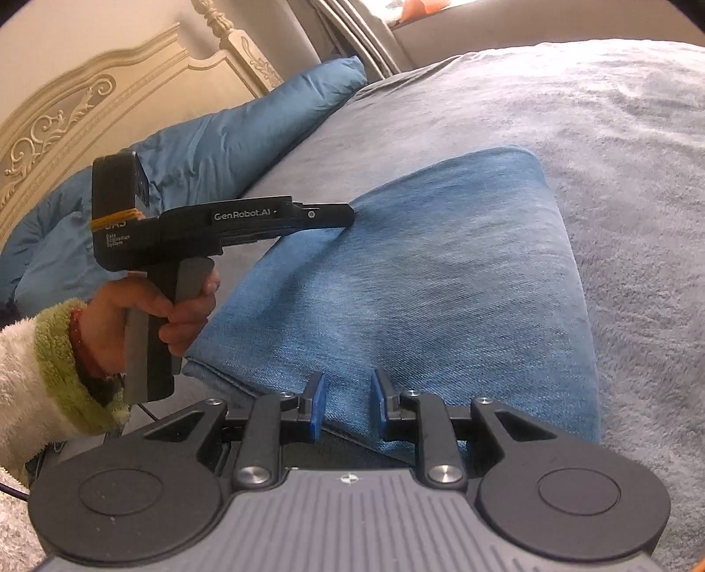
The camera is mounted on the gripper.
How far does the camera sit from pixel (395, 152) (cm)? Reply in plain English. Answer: In camera coordinates, pixel (395, 152) has a depth of 40.3 cm.
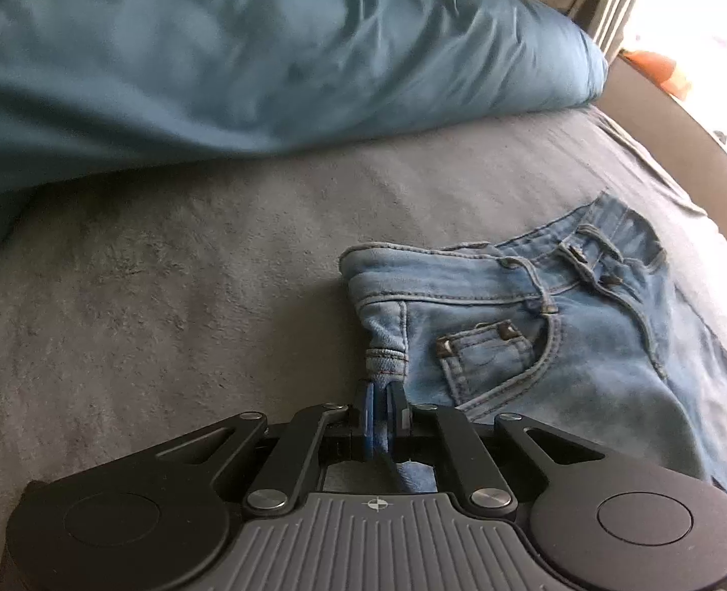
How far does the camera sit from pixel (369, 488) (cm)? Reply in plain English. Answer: In camera coordinates, pixel (369, 488) has a depth of 14.4 cm.
